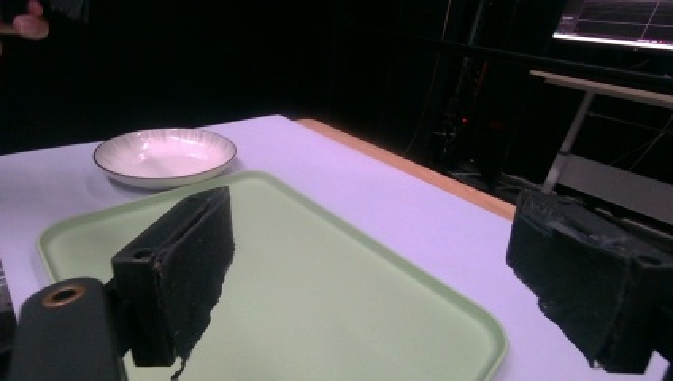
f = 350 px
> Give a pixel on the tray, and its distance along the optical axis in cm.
x=96, y=230, 35.3cm
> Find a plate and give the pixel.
x=165, y=156
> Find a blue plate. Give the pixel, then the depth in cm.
I can't answer that: there isn't a blue plate in the photo.
